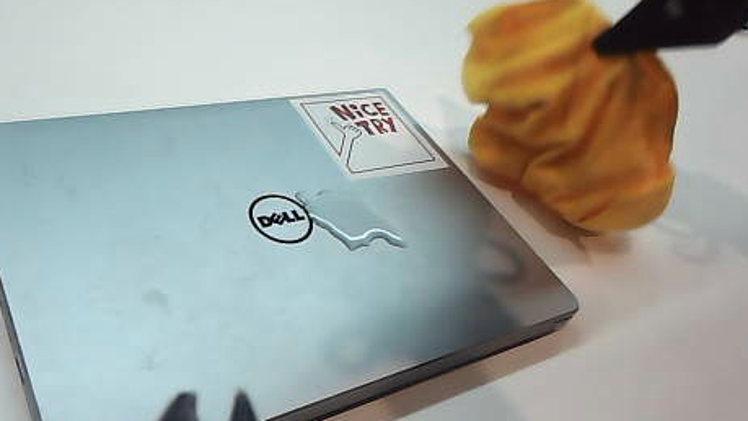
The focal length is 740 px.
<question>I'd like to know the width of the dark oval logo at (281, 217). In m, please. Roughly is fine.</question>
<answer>roughly 0.04 m</answer>
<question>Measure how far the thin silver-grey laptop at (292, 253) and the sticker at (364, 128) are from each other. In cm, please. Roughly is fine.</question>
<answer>roughly 15 cm</answer>
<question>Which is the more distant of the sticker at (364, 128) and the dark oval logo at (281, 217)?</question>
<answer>the sticker</answer>
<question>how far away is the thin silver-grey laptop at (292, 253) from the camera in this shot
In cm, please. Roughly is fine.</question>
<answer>roughly 43 cm</answer>
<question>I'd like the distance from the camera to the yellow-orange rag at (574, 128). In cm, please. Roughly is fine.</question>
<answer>roughly 50 cm</answer>
